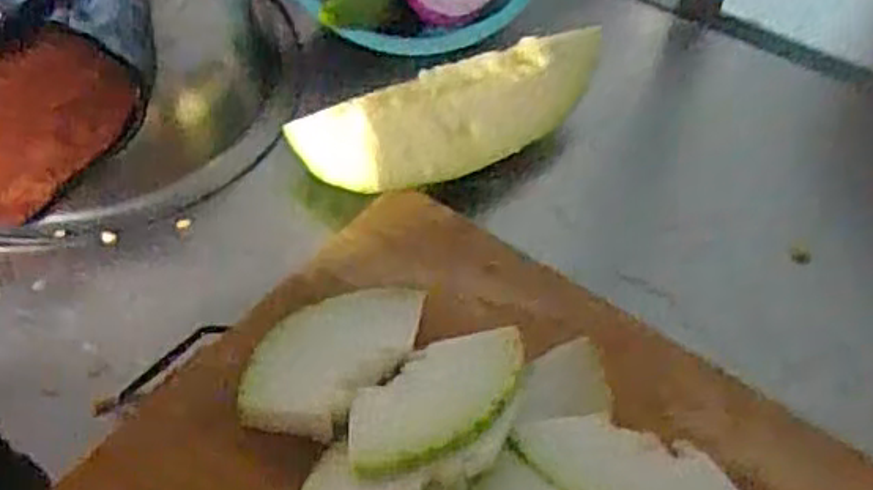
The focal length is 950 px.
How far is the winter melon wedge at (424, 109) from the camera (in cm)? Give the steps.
Edge pixels: (300, 163), (601, 49)
Actual size ≈ 23.5 cm
Size in pixels = √((601 - 300)² + (163 - 49)²) = 322 px
Depth = focal length · actual size / size in pixels = 950 · 23.5 / 322 = 69.3 cm
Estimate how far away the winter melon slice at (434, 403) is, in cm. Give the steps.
Edge pixels: (346, 450), (525, 353)
Actual size ≈ 11.5 cm
Size in pixels = √((525 - 346)² + (450 - 353)²) = 204 px
Depth = focal length · actual size / size in pixels = 950 · 11.5 / 204 = 53.6 cm
